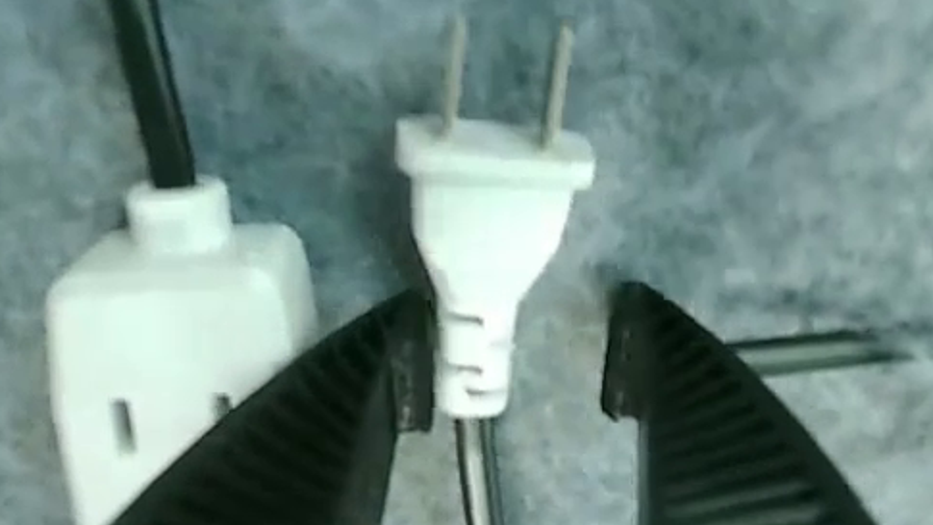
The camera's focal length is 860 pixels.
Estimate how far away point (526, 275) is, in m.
0.103
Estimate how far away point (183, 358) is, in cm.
10.3
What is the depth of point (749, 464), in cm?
8.8
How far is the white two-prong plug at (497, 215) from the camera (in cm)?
9.9
